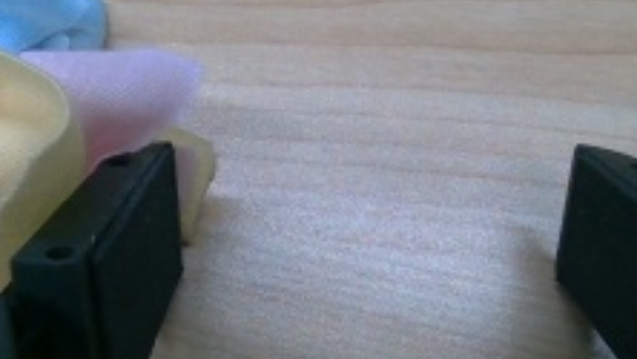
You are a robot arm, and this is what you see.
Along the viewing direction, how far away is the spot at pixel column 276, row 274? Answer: 0.105 meters.
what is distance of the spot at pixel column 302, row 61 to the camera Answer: 0.126 meters.
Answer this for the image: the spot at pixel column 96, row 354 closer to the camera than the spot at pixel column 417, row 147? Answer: Yes.
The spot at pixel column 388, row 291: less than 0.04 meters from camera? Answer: No.
